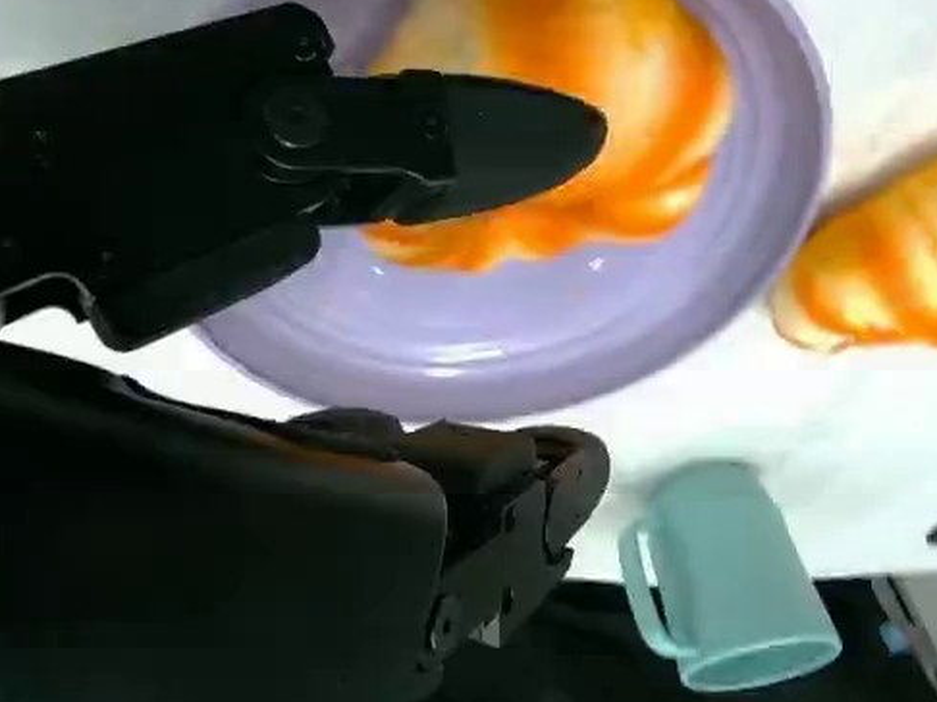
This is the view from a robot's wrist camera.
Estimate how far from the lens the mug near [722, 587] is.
Roughly 35.9 cm
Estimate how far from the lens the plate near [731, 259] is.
Roughly 25.5 cm
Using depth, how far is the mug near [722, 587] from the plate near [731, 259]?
Roughly 18.5 cm
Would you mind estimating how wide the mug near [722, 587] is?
Roughly 9.1 cm
